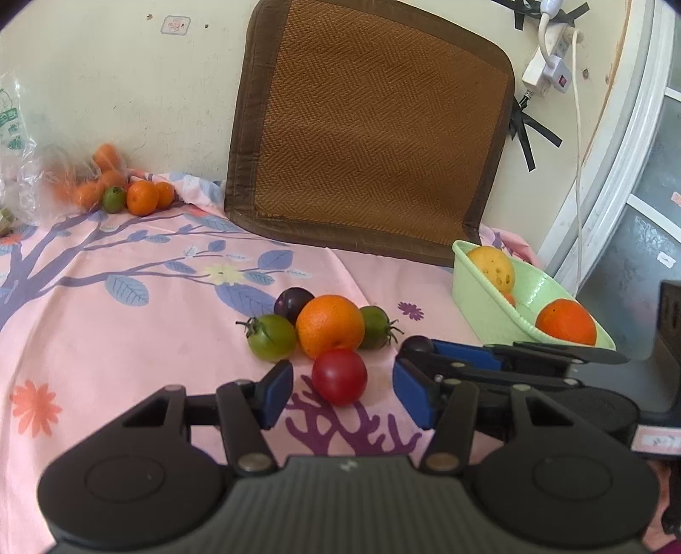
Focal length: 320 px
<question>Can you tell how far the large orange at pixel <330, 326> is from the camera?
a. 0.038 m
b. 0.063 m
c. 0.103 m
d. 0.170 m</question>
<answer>d</answer>
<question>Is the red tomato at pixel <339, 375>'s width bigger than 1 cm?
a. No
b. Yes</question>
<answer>b</answer>
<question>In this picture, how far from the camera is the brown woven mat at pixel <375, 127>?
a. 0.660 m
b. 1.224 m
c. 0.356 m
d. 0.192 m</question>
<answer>c</answer>
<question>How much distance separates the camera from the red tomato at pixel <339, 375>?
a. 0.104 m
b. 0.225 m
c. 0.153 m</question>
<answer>c</answer>
